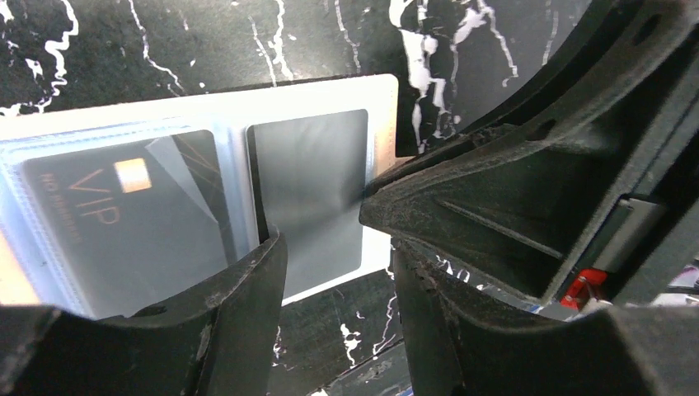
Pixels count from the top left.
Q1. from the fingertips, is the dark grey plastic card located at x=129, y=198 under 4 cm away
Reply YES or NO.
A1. NO.

